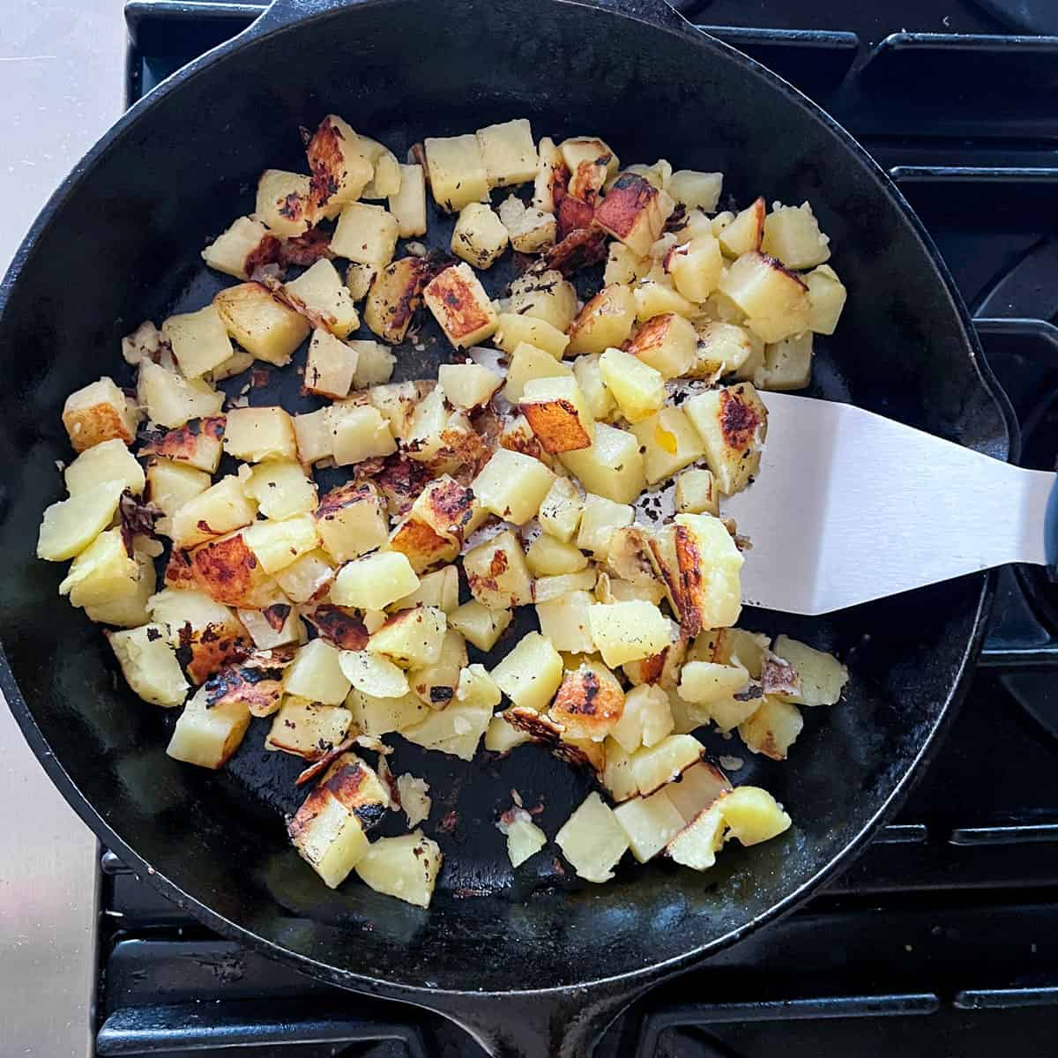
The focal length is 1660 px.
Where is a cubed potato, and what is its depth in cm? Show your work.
Position in the image: (730, 433)
Edge pixels: (724, 387), (737, 491)
Size in pixels = √((737 - 724)² + (491 - 387)²) = 105 px
True size ≈ 3.3 cm
Depth = focal length × true size / size in pixels = 1660 × 3.3 / 105 = 52.2 cm
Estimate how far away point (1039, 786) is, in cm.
53.4
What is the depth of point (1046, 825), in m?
0.524
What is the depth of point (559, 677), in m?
0.523
